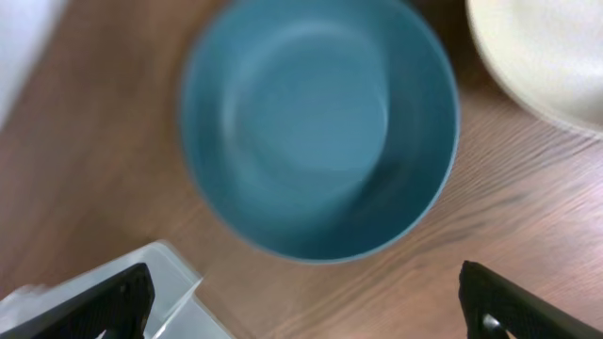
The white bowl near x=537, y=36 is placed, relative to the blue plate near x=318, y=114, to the right in this shot.
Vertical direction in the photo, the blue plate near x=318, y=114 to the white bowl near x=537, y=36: up.
